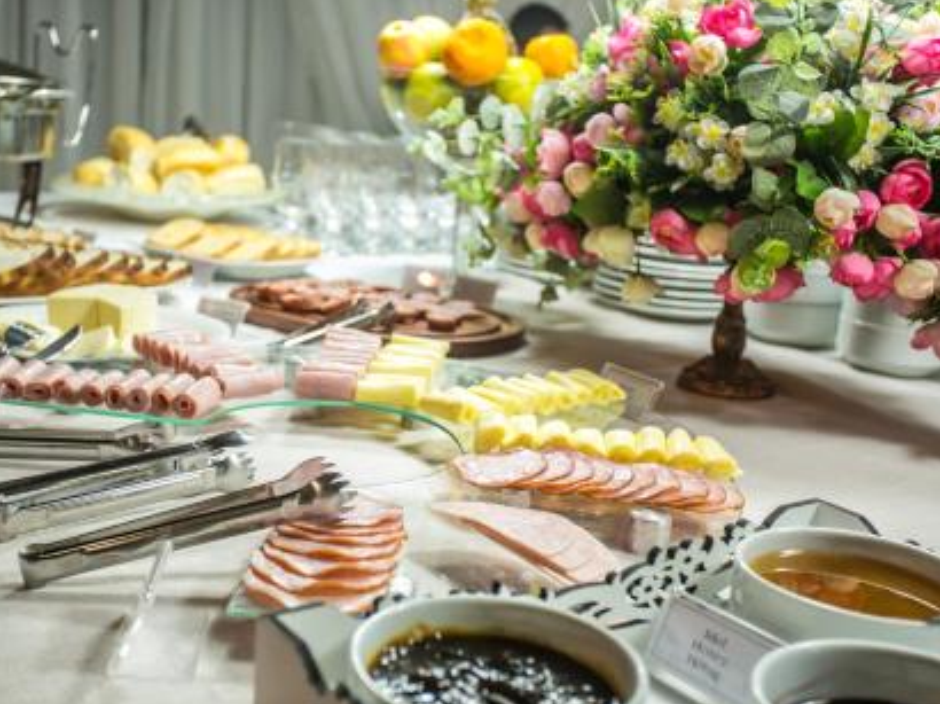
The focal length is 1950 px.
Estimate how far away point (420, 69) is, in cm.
230.5
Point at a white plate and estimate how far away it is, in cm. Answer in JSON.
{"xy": [40, 319], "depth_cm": 193.6}
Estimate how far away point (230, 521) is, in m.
1.42
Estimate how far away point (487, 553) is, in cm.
146.6
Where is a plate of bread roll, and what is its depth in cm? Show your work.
Location: (168, 177)
Opposite edges: (58, 177), (264, 177)
Size in pixels = 264 - 58 = 206 px
Actual size ≈ 29.2 cm
Distance = focal length * actual size / size in pixels = 1950 * 29.2 / 206 = 276.4 cm
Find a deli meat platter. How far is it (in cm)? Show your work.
Location: (404, 313)
Opposite edges: (232, 292), (523, 333)
Size in pixels = sqrt((523 - 232)^2 + (333 - 292)^2) = 294 px
Actual size ≈ 30.9 cm
Distance = focal length * actual size / size in pixels = 1950 * 30.9 / 294 = 204.9 cm
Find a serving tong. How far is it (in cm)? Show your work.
Location: (191, 523)
Opposite edges: (21, 569), (347, 482)
Size in pixels = sqrt((347 - 21)^2 + (569 - 482)^2) = 337 px
Actual size ≈ 24.5 cm
Distance = focal length * actual size / size in pixels = 1950 * 24.5 / 337 = 141.8 cm
